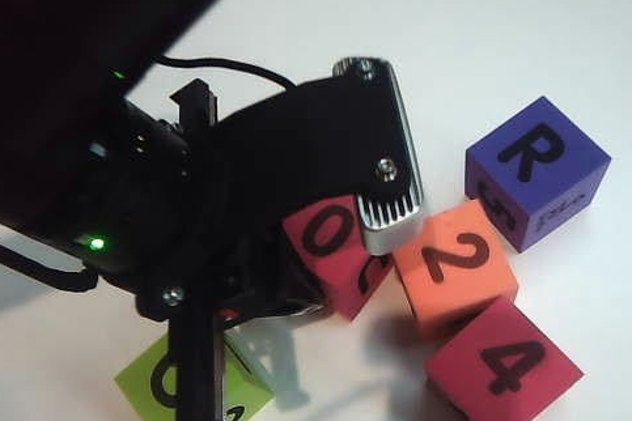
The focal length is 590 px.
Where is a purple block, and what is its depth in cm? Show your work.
Location: (533, 171)
Edges: (496, 129), (572, 213)
Span in the image = √((572 − 496)² + (213 − 129)²) = 113 px
Actual span ≈ 6.3 cm
Depth = focal length × actual span / span in the image = 590 × 6.3 / 113 = 32.9 cm
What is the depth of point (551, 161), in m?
0.300
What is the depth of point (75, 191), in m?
0.180
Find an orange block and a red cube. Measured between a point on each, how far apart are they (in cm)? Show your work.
Orange block: at (454, 269), depth ≈ 29.1 cm
Red cube: at (499, 370), depth ≈ 27.2 cm
Gap across the image ≈ 4.9 cm
Depth gap = 29.1 − 27.2 = 1.9 cm
Total distance = √(gap across the image² + depth gap²) = √(4.9² + 1.9²) = 5.3 cm
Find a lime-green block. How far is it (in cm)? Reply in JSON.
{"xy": [247, 392], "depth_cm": 30.4}
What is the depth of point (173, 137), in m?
0.213
